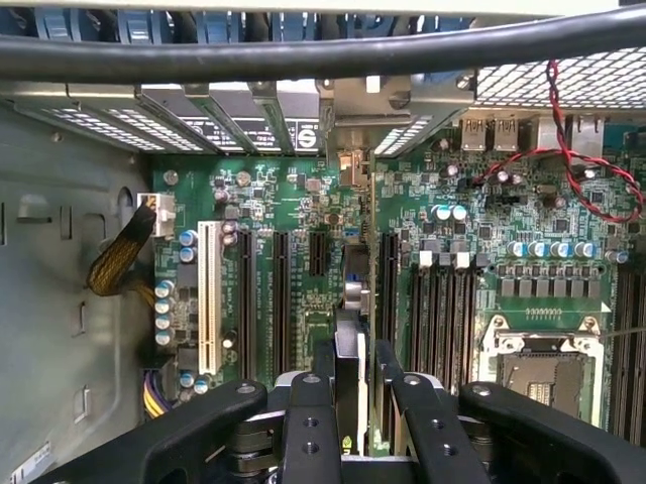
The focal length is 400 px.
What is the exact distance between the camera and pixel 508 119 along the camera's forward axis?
0.690 feet

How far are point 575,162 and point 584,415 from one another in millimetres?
154

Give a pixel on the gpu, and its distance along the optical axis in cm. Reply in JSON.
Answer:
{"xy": [348, 388], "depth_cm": 13.0}

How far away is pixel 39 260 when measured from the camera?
0.148 meters

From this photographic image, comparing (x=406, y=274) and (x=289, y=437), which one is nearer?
(x=289, y=437)

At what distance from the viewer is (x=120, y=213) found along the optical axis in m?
0.209

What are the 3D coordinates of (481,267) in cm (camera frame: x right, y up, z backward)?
(8.8, -1.2, -21.8)

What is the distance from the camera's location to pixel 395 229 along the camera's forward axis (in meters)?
0.232

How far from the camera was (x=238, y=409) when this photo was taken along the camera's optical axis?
0.310ft

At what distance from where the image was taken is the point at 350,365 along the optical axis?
129 mm

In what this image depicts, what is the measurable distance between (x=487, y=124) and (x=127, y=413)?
254mm

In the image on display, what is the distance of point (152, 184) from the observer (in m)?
0.233

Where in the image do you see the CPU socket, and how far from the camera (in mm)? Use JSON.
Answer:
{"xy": [541, 373], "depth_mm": 236}

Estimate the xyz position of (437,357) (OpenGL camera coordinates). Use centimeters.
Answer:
(6.8, -6.5, -23.3)

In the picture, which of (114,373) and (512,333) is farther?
(512,333)

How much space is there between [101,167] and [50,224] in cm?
4.5

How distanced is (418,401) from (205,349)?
156 mm

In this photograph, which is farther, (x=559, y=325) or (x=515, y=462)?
(x=559, y=325)

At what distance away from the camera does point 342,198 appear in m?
0.231
